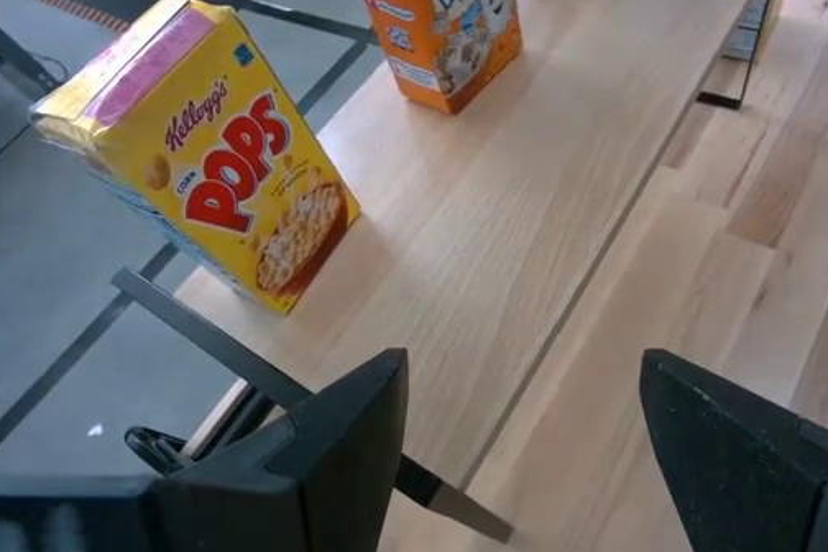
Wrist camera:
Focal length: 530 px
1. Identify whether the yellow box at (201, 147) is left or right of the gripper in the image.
Left.
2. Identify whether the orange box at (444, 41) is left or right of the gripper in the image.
Left.
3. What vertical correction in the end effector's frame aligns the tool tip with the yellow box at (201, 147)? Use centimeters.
Up by 3.5 centimeters.
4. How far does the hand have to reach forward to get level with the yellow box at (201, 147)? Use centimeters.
~11.1 centimeters.
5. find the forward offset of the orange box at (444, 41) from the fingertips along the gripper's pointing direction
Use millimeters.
~209 millimeters.
